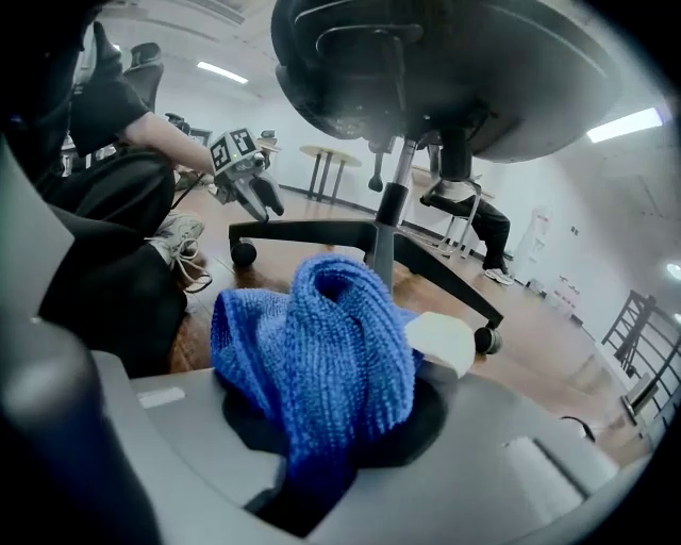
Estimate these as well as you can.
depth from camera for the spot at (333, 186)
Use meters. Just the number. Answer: 2.67
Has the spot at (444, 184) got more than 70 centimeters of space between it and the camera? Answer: yes
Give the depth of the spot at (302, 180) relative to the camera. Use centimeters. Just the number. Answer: 284
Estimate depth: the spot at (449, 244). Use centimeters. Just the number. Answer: 220
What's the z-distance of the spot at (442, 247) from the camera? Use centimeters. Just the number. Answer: 157
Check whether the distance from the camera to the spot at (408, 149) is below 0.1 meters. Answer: no
